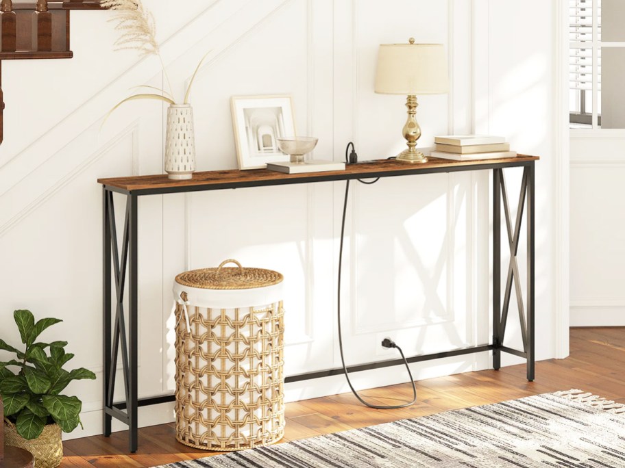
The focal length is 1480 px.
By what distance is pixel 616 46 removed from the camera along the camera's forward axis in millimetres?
7940

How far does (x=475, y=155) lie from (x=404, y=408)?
3.74 feet

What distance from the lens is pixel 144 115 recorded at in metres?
5.69

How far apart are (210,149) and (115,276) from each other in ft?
2.27

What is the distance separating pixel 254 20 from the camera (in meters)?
5.97

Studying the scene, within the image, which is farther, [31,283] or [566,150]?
[566,150]

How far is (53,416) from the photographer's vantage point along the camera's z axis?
5.05 m

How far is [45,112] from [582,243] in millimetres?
3718

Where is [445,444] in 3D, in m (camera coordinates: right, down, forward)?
(0.49, 0.78, 5.50)

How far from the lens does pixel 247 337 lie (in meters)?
5.46

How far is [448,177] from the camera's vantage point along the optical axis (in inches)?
270

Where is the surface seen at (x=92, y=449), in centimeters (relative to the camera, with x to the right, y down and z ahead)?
(-82, 81, 551)

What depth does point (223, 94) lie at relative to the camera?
591cm

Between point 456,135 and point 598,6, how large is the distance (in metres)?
1.58

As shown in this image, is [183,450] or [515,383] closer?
[183,450]

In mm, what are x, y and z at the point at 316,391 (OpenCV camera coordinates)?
(16, 688, 6471)

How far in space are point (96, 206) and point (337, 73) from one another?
1.30 m

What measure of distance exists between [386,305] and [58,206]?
1816mm

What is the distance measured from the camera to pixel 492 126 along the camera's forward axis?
700 cm

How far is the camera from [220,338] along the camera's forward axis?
5425 millimetres
